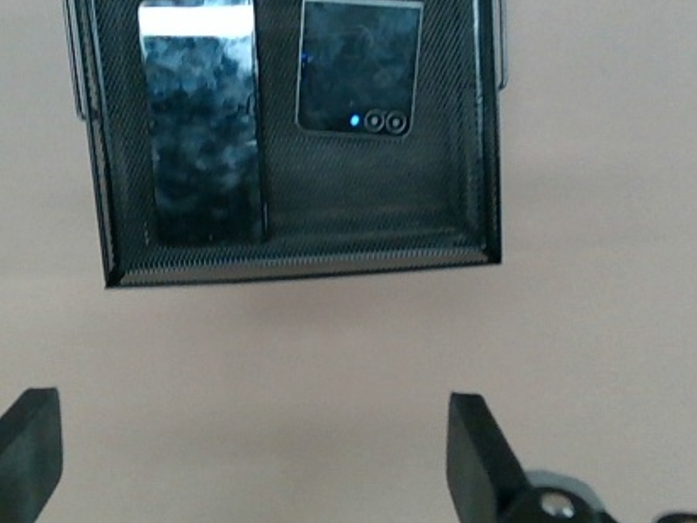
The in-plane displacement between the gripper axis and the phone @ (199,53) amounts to fifty-one millimetres left and one hundred one millimetres up.
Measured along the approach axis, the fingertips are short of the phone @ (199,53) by two hundred sixty millimetres.
